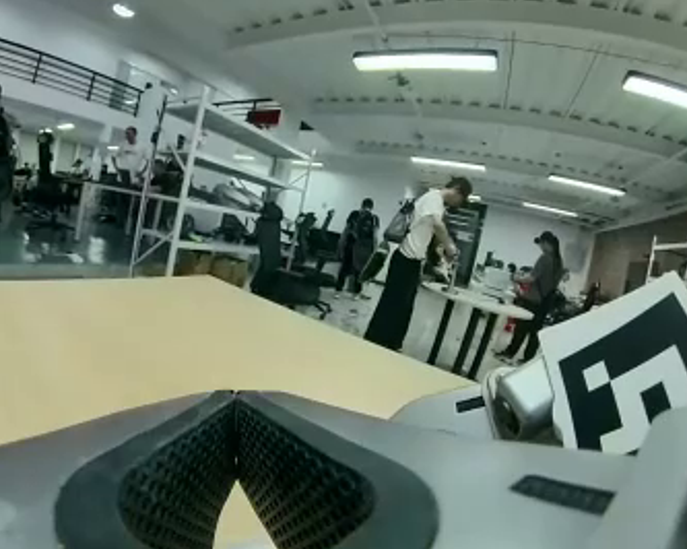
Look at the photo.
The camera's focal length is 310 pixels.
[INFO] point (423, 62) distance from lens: 7.4ft
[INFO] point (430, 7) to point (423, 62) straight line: 1.4ft
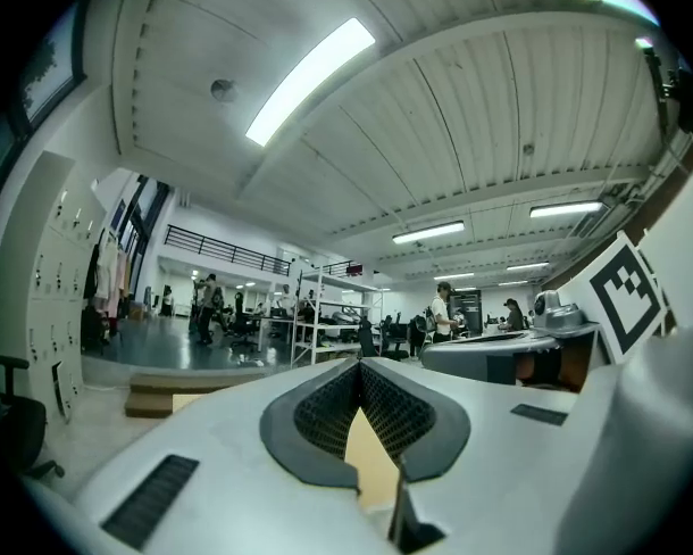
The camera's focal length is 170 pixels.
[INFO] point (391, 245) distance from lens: 12.5ft
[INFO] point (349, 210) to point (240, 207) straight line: 5.6ft
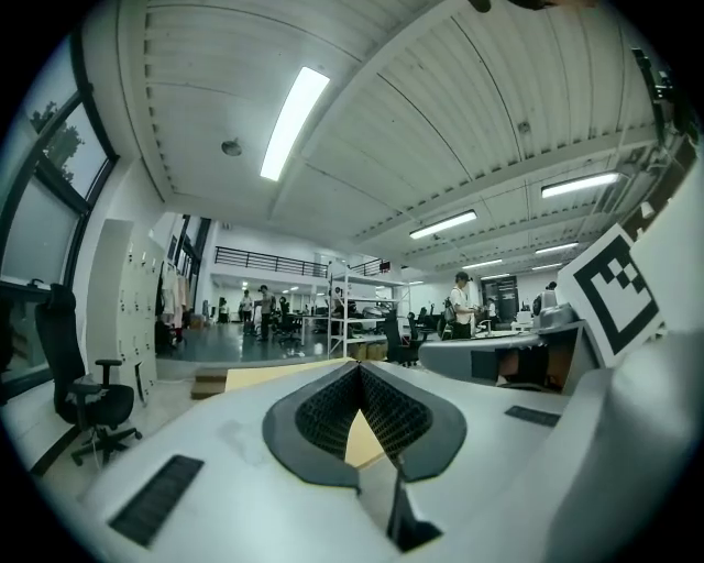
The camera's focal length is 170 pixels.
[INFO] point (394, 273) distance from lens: 14.5ft
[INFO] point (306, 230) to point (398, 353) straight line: 9.2ft
